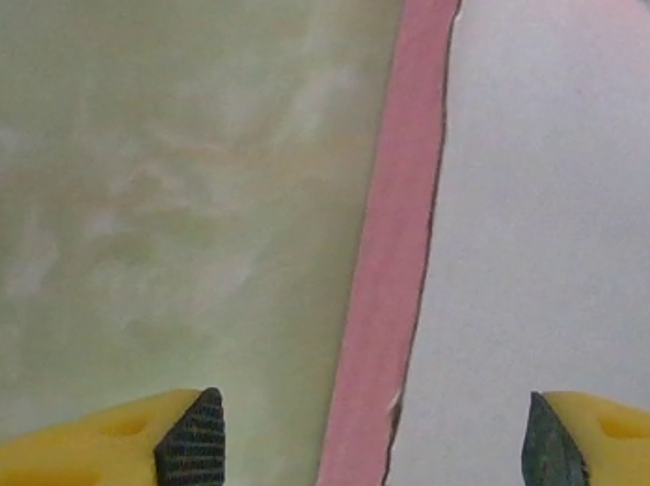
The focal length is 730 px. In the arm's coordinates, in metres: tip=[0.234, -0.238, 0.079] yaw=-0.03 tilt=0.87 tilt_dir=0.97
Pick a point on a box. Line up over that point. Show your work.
Box: at (568, 267)
Going straight down, the gripper lands at: (198, 346)
Offset right in the image ≈ 0.109 m
Offset up in the image ≈ 0.019 m
Image right, in the arm's axes = (cos(yaw), sin(yaw)) = (cos(-0.03), sin(-0.03)) = (1.000, -0.030)
Image up, in the arm's axes = (-sin(yaw), cos(yaw)) = (0.030, 1.000)
Move = offset right × image right + offset up × image up = 0.109 × (1.000, -0.030) + 0.019 × (0.030, 1.000) = (0.110, 0.016) m
Target = tip + move = (0.234, -0.238) + (0.110, 0.016) = (0.344, -0.222) m
Length of the move = √(0.110² + 0.016²) = 0.111 m
Already lined up (within 0.02 m)? 0.111 ≥ 0.02, so no
